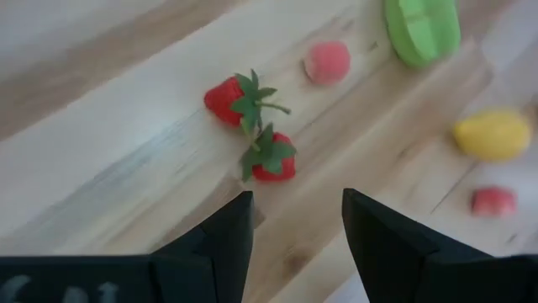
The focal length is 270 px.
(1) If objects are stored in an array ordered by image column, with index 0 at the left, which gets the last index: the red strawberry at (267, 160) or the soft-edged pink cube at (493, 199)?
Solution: the soft-edged pink cube
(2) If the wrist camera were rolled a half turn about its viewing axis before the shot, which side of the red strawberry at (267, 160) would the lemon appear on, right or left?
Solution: left
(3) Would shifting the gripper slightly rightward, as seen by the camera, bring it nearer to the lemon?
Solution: yes
